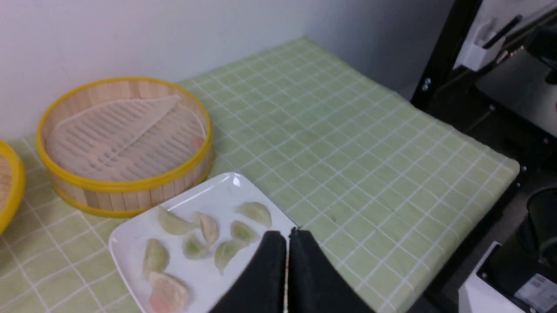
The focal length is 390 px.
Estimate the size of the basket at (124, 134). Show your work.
Real size ≈ 25.5 cm
Edge pixels: (49, 176), (204, 108)
Size in pixels = √((204 - 49)² + (176 - 108)²) = 169 px
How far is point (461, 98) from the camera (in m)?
1.05
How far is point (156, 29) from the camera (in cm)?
72.4
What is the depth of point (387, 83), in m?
1.66
